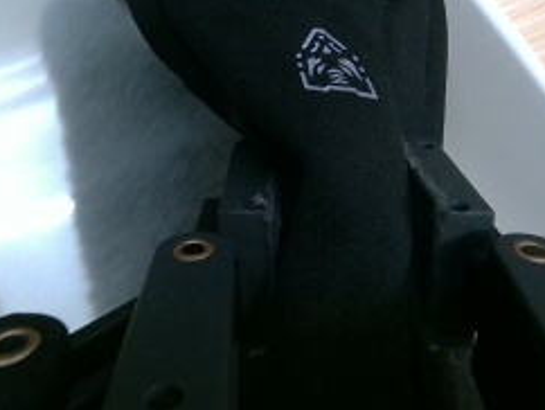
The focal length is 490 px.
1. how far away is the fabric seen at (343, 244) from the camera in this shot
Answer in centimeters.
8.1 cm
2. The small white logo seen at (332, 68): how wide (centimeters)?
1.3 cm
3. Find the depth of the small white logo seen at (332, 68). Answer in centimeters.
9.2 cm
